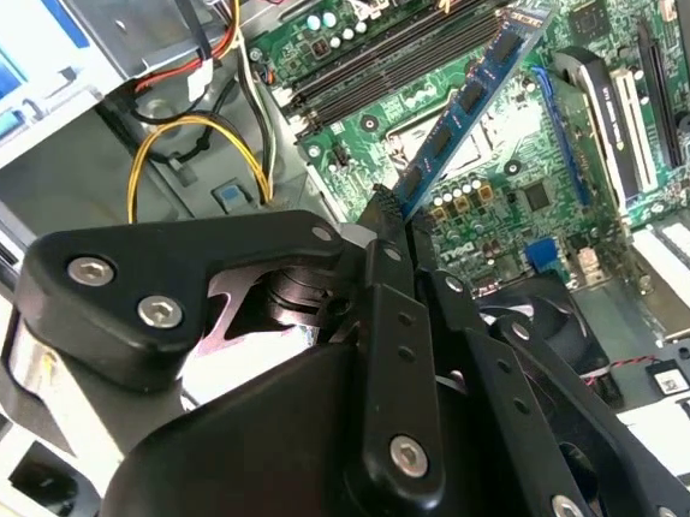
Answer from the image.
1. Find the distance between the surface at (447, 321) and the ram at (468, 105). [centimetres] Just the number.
8.3
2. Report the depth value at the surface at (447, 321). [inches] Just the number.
4.2
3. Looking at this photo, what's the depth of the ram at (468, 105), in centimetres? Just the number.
15.5
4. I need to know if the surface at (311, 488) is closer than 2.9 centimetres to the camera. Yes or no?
No
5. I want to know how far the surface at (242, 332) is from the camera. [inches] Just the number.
4.1
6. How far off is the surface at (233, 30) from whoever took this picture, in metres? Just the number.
0.275
